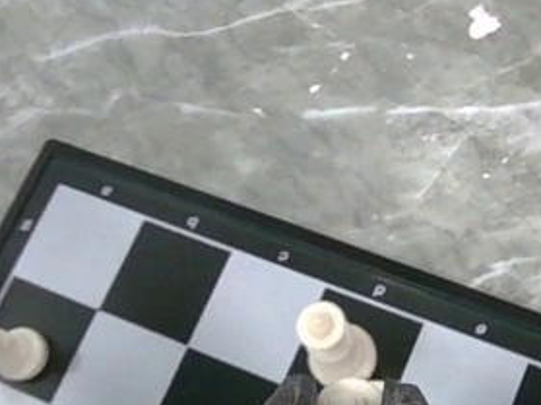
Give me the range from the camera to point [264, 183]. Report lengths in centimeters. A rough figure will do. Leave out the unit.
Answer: 29
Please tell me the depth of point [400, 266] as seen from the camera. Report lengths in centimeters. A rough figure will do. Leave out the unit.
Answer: 25
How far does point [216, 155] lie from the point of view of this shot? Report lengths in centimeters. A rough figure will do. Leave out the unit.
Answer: 29
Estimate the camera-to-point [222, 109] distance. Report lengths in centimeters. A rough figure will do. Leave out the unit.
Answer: 30
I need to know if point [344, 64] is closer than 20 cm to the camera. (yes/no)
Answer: No
